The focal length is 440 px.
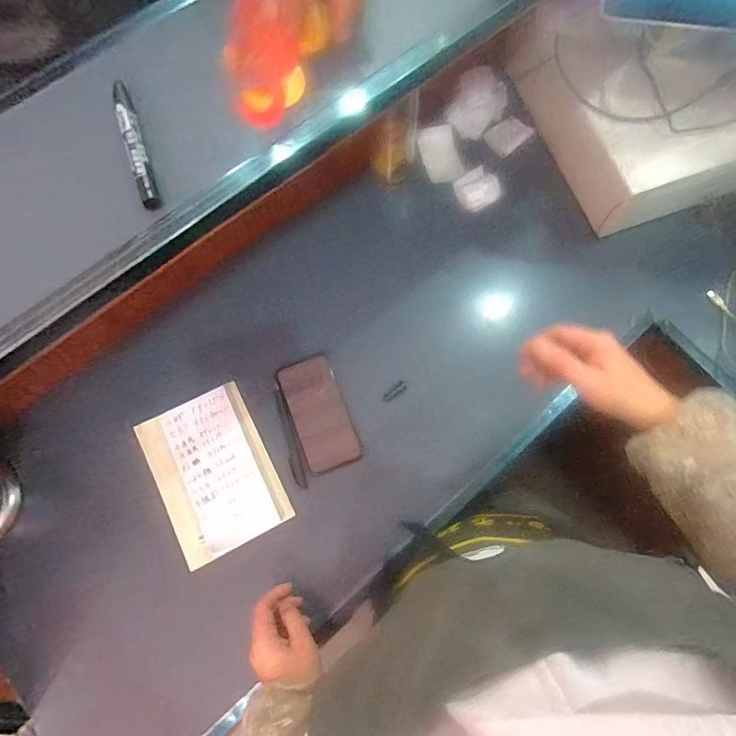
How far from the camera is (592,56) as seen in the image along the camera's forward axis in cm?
60.8

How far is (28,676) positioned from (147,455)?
278 mm

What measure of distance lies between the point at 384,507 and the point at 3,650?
1.546 feet

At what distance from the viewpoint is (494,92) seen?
697 millimetres

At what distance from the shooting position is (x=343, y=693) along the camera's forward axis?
0.796ft

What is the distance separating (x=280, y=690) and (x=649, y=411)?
41.7 cm

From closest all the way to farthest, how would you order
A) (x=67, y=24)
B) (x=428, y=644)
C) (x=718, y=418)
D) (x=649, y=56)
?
1. (x=428, y=644)
2. (x=718, y=418)
3. (x=67, y=24)
4. (x=649, y=56)

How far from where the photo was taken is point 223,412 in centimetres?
58.5

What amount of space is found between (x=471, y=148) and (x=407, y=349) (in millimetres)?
338

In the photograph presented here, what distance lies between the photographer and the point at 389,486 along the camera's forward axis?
580 mm

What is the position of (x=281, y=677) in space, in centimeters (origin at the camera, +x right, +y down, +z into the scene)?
(-8.1, 29.6, 41.3)

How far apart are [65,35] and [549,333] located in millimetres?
506

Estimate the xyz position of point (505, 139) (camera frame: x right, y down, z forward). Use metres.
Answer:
(0.214, -0.349, 0.694)

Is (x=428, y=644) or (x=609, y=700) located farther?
(x=428, y=644)

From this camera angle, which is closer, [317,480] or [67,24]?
[67,24]

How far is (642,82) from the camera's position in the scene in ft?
1.916

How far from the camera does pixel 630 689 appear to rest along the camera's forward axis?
181mm

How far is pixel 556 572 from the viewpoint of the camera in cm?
26.0

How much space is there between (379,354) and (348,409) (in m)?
0.091

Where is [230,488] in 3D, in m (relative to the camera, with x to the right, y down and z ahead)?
(-0.171, 0.153, 0.562)

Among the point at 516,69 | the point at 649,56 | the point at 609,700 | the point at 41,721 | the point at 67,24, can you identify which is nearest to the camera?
the point at 609,700

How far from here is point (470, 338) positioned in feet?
2.106

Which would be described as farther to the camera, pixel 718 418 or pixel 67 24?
pixel 67 24
